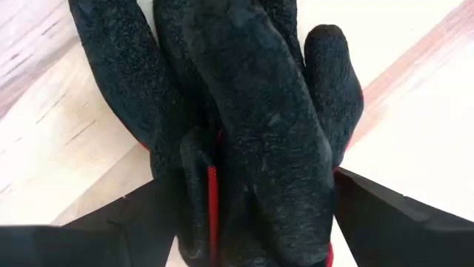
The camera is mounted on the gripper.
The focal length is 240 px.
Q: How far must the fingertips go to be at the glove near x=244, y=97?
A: approx. 48 mm
